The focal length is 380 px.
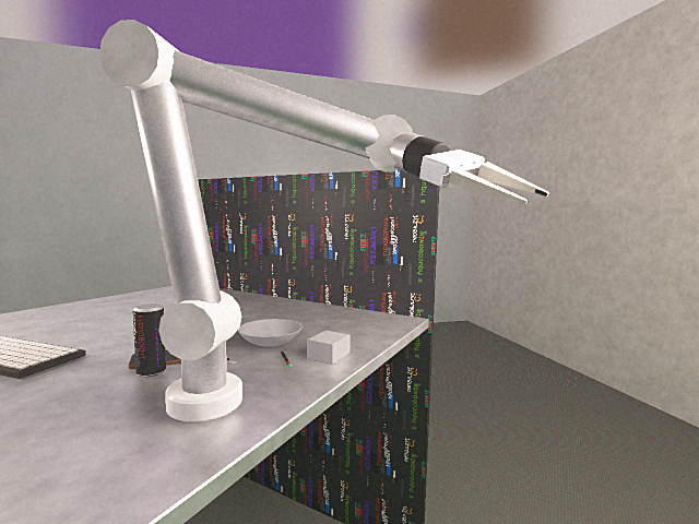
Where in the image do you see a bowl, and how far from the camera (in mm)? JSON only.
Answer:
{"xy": [270, 330], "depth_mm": 996}

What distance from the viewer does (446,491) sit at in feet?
5.255

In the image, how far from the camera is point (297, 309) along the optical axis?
128.2 centimetres

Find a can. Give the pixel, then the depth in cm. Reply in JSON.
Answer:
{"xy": [149, 340], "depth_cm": 71.5}

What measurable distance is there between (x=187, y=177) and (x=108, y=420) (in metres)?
0.387

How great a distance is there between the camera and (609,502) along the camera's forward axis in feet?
5.106

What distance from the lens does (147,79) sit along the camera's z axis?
52.4 centimetres

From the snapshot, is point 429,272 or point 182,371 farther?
point 429,272

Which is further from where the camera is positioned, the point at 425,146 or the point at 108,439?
the point at 425,146

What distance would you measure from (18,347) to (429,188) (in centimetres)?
110.3

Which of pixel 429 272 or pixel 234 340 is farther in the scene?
pixel 429 272

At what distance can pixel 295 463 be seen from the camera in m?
1.516

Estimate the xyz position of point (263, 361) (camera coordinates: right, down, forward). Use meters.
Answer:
(-0.185, 0.216, 0.812)

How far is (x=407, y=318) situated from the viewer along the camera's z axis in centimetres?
119.4

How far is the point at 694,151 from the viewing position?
84.63 inches

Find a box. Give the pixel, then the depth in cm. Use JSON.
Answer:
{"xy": [328, 346], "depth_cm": 80.4}

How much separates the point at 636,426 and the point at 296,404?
240.1cm

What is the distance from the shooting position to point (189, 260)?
0.566 m

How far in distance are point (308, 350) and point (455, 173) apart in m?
0.491

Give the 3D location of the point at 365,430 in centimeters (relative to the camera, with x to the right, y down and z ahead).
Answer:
(5.6, 60.1, 134.1)
